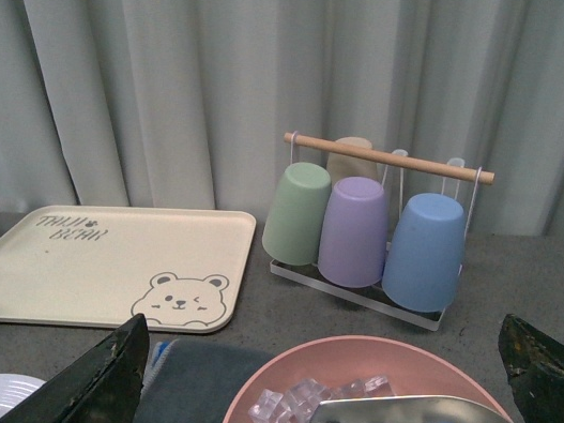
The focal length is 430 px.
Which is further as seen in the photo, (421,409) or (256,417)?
(256,417)

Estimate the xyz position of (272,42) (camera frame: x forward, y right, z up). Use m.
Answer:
(0.554, -0.012, 0.216)

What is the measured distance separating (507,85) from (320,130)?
0.28 m

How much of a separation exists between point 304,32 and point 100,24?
27.9cm

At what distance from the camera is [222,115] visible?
63.1cm

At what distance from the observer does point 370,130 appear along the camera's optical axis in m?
0.62

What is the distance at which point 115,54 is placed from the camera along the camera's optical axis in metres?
0.60

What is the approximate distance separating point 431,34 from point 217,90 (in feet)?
1.00

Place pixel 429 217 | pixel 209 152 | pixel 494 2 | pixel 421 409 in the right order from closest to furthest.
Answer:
pixel 421 409 → pixel 429 217 → pixel 494 2 → pixel 209 152

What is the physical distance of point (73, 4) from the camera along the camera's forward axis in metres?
0.55

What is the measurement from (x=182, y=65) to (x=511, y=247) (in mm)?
546

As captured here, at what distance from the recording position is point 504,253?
2.074 ft

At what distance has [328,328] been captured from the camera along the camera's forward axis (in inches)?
19.33

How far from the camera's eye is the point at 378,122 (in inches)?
24.01

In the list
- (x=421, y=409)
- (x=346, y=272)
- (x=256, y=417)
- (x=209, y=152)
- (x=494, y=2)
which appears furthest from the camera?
(x=209, y=152)

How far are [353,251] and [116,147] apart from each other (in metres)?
0.43

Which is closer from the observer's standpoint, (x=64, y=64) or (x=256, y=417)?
(x=256, y=417)

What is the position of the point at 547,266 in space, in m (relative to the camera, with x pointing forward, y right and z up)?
(0.601, 0.378, -0.078)

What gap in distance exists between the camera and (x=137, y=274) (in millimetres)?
575

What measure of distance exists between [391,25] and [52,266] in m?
0.56

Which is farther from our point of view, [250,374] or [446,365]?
[250,374]

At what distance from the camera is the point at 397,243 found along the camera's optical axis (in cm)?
43.0

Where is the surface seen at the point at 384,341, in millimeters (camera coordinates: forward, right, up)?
(338, 82, -104)
